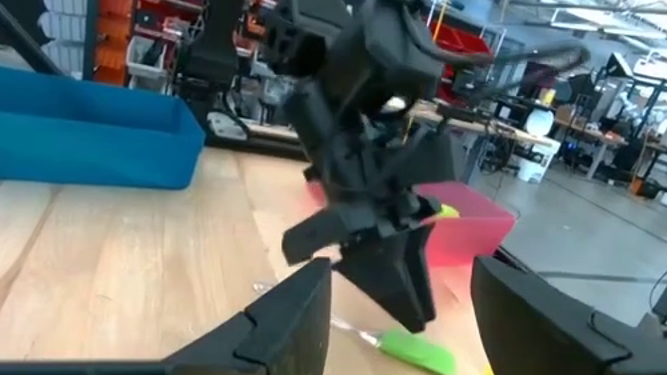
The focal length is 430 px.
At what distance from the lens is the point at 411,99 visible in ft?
0.999

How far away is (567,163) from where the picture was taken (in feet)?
17.019

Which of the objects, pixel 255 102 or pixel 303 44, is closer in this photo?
pixel 303 44

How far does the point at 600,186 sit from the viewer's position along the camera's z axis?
5.083 m

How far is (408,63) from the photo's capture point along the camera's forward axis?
10.95 inches

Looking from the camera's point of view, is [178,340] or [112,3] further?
[112,3]

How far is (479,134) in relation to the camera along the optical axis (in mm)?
2897

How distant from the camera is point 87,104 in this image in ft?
1.964

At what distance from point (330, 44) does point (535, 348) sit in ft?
0.955

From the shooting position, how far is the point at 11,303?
283mm

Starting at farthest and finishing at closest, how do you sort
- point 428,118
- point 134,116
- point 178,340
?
point 428,118
point 134,116
point 178,340

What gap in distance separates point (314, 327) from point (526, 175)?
511.6cm

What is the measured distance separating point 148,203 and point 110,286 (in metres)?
0.155

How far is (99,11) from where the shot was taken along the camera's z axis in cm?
246.8

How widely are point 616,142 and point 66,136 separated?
19.073ft

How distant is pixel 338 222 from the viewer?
26.2 centimetres

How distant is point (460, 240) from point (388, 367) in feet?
0.729

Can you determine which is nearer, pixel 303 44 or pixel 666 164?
pixel 303 44

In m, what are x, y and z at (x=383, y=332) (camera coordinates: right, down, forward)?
(0.042, 0.120, 0.352)

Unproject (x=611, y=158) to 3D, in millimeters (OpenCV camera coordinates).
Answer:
(3345, -354, 5004)

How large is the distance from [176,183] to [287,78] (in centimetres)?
22.4

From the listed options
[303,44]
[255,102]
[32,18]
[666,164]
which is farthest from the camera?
[666,164]

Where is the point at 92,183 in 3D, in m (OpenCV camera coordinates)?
(-0.252, -0.004, 0.468)
